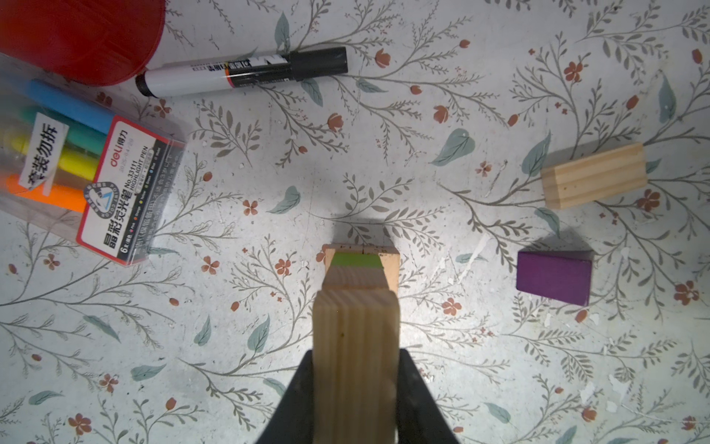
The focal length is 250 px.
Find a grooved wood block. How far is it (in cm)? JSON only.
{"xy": [592, 178], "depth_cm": 17.2}
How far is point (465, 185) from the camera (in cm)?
18.8
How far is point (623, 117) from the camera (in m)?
0.181
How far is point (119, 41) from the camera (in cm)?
16.2
